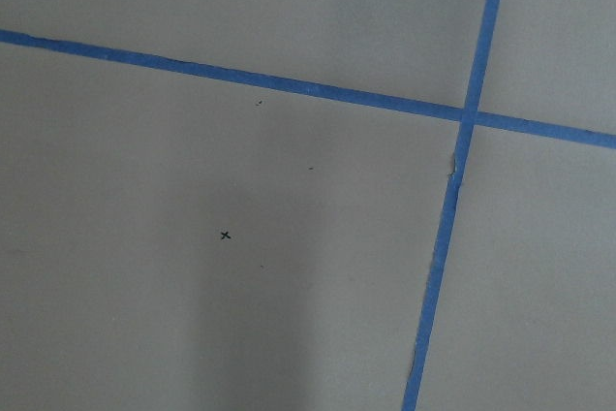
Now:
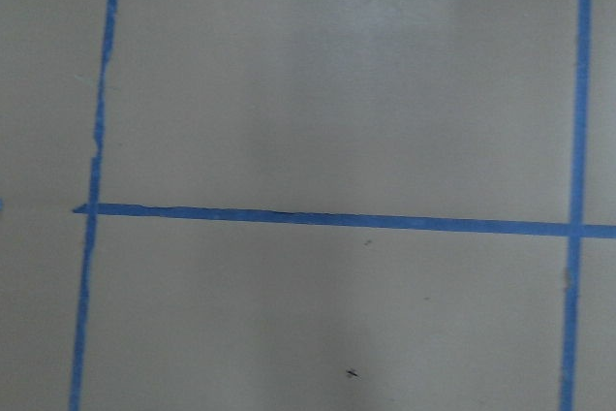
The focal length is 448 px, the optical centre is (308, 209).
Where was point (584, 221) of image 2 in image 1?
[479, 108]
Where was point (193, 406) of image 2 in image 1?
[60, 250]
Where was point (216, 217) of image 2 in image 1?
[105, 57]
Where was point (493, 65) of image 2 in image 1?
out of view
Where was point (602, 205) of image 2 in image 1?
[501, 95]
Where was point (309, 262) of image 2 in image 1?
[196, 116]
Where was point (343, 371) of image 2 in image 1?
[216, 232]
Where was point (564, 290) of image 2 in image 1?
[447, 176]
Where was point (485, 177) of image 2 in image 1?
[388, 50]
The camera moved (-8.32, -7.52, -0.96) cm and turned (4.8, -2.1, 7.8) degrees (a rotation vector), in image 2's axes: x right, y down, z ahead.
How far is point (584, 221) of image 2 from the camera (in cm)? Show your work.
In image 1: (479, 108)
Lens distortion: small
Corrected for the turn = (479, 108) rotated by (-4.8, 2.1, -7.8) degrees = (482, 122)
Disparity in x = 482 − 584 = -102 px
Pixels from centre = 482 − 308 = 174 px
Depth = (focal length × move right − pixels from centre × move ahead) / disparity = (448 × (-8.32) − 174 × (-0.96)) / (-102) = (-3727.36 − (-167.04)) / (-102) = -3560.32 / (-102) = 34.9 cm
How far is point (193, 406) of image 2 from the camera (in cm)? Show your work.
In image 1: (60, 250)
Lens distortion: small
Corrected for the turn = (60, 250) rotated by (-4.8, 2.1, -7.8) degrees = (88, 319)
Disparity in x = 88 − 193 = -105 px
Pixels from centre = 88 − 308 = -220 px
Depth = (focal length × move right − pixels from centre × move ahead) / disparity = (448 × (-8.32) − (-220) × (-0.96)) / (-105) = (-3727.36 − 211.2) / (-105) = -3938.56 / (-105) = 37.5 cm
